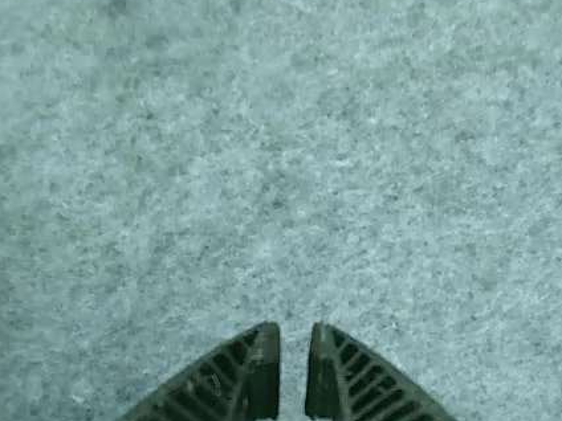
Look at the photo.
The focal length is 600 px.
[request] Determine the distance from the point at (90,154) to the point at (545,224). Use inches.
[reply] Roughly 6.7 in
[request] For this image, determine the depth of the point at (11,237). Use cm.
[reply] Roughly 22.1 cm
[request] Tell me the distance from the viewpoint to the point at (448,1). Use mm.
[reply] Roughly 237 mm
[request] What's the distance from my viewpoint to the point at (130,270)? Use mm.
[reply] Roughly 221 mm
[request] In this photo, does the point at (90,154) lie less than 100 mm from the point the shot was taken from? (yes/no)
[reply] No
